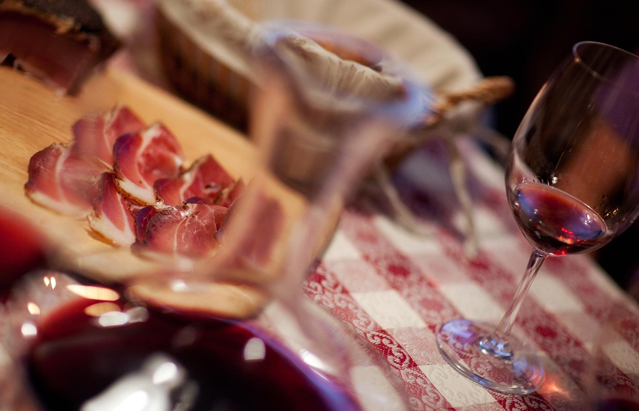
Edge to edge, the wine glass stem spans 0.007 m.
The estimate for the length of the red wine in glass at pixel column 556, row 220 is 0.063 m.
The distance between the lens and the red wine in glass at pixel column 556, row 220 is 0.476 m.
